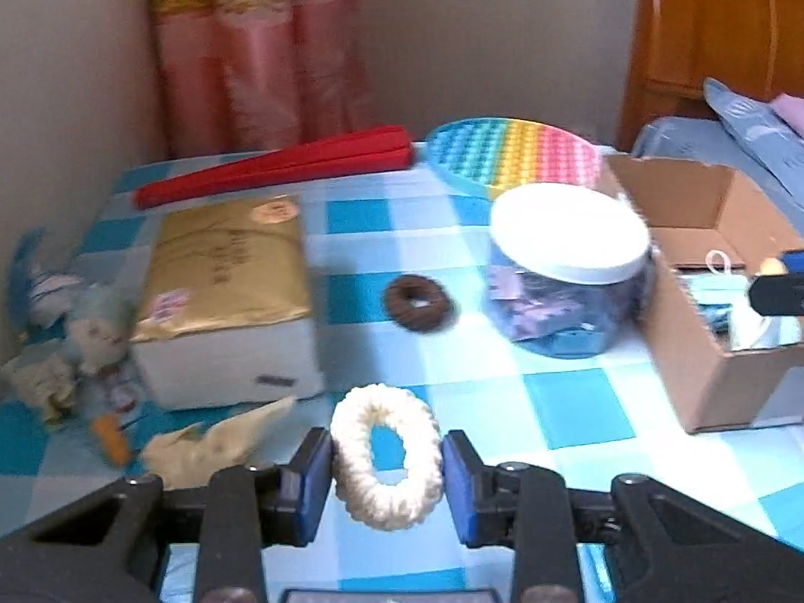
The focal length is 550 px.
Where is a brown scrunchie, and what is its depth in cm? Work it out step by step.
Pixel: (417, 301)
Edges: (393, 279), (441, 327)
Size in pixels = √((441 − 393)² + (327 − 279)²) = 68 px
Real size ≈ 4.5 cm
Distance from the camera = focal length × real size ÷ size in pixels = 550 × 4.5 ÷ 68 = 36.4 cm
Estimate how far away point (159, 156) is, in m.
0.654
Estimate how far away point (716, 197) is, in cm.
41.8
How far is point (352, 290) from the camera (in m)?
0.379
